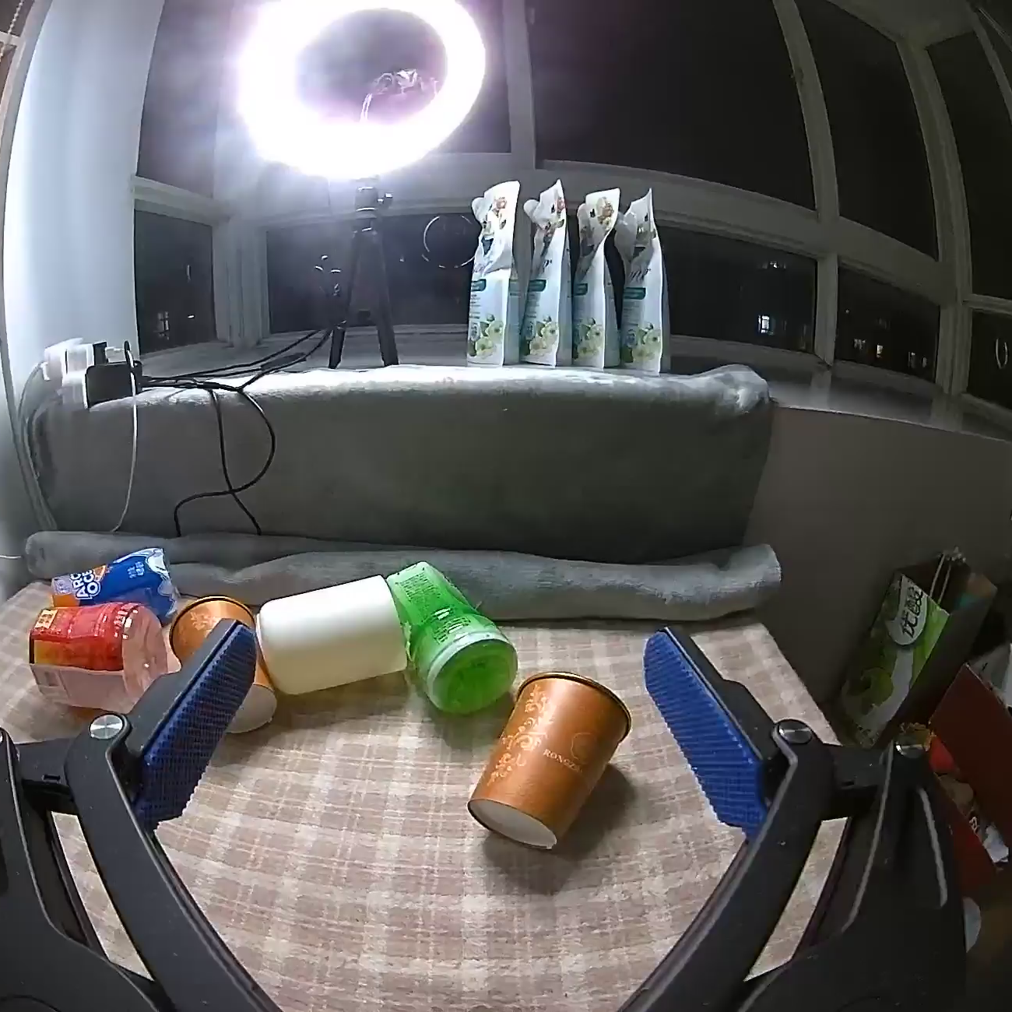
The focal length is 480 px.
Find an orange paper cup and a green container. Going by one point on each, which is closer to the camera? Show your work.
Orange paper cup: pixel (566, 725), depth ≈ 22.0 cm
Green container: pixel (462, 662), depth ≈ 28.6 cm
Depths: 22.0 < 28.6
Closer: orange paper cup
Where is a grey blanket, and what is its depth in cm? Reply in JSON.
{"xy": [510, 585], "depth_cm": 39.1}
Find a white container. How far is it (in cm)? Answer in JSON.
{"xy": [341, 634], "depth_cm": 30.5}
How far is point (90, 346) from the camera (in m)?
0.428
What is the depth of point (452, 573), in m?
0.402
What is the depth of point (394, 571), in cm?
40.7
